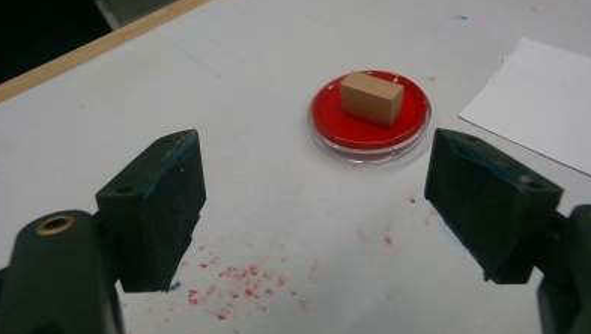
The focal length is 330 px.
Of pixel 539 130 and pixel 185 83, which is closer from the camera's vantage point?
pixel 539 130

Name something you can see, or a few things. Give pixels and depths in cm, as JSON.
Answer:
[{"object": "red dish", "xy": [369, 131], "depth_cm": 20.3}]

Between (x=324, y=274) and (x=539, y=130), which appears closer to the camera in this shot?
(x=324, y=274)

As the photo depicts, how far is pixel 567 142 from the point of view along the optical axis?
0.626ft

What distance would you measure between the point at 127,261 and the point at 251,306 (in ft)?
0.32

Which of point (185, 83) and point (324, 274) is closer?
point (324, 274)

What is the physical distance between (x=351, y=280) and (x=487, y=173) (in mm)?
97

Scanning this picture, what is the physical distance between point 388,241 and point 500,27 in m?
0.23

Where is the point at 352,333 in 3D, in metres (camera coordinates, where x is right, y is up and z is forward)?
(0.026, -0.075, 0.145)

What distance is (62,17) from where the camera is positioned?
136.6 centimetres

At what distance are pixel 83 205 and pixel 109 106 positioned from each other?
112 mm

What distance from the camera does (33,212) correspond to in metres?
0.22

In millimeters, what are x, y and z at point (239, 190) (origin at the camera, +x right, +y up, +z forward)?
(-35, -15, 208)

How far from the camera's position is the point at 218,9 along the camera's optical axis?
38.9 centimetres

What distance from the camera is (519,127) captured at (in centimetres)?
20.4

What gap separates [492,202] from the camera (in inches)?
3.20

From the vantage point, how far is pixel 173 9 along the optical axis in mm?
454

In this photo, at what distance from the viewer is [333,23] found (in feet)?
1.07
